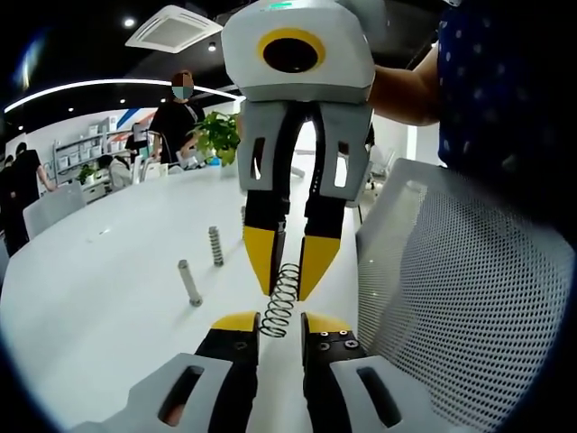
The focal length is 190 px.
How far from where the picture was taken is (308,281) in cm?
10.9

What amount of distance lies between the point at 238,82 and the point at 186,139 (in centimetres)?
160.2

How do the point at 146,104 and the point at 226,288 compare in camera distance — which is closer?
the point at 226,288

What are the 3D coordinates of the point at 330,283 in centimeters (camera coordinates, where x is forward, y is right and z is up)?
(23.1, 5.8, -7.7)

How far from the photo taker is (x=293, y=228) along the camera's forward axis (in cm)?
37.4

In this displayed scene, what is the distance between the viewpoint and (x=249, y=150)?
0.353ft

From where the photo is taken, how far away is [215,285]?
22.4 centimetres

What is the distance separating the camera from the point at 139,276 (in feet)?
0.721

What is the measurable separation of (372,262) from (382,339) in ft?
0.423

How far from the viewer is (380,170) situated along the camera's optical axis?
11.112 ft

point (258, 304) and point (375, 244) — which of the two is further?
point (375, 244)

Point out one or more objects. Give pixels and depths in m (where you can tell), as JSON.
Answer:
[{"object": "bare upright metal pin", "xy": [189, 283], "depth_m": 0.178}, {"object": "spring", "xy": [280, 302]}]

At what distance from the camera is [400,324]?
5.78 inches

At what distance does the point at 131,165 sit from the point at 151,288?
291.9 centimetres

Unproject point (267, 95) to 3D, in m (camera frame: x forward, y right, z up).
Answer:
(0.093, -0.010, 0.075)

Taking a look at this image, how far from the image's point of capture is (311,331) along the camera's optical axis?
0.081 metres

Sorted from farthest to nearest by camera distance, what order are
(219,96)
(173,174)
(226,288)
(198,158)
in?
1. (219,96)
2. (198,158)
3. (173,174)
4. (226,288)

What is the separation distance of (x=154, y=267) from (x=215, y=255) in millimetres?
112
